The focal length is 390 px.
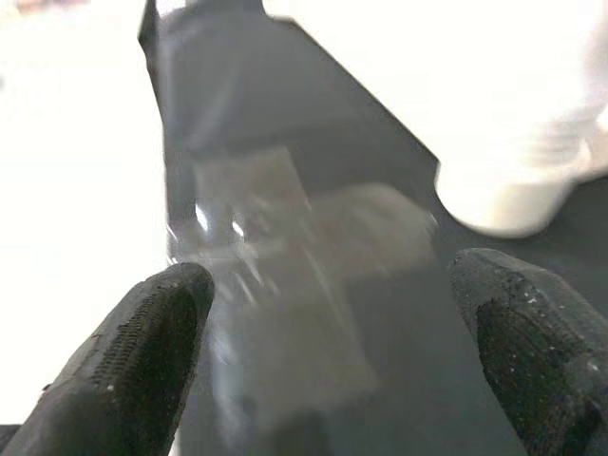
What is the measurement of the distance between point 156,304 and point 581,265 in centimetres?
18.2

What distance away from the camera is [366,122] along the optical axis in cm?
27.2

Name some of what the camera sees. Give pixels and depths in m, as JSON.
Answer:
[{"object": "leg", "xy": [513, 190], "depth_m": 0.176}]

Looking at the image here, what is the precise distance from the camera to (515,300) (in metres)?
0.07

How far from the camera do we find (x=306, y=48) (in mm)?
379

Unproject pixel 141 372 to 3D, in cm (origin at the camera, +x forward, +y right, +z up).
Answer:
(6.5, -2.8, -2.4)

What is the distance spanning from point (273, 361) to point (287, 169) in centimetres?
12.4

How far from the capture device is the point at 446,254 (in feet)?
0.60

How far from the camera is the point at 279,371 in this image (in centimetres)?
15.5

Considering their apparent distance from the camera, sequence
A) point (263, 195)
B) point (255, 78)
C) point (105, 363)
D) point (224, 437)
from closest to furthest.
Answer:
point (105, 363), point (224, 437), point (263, 195), point (255, 78)

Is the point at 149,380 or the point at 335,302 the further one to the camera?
the point at 335,302

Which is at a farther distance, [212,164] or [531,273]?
[212,164]

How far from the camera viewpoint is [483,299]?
0.08 m

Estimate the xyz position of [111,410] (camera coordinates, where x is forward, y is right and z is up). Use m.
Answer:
(0.058, -0.029, -0.028)

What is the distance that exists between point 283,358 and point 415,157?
147 mm

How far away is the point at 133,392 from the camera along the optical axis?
63 millimetres

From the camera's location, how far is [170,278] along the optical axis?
8.6 centimetres

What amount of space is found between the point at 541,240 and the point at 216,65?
12.50 inches
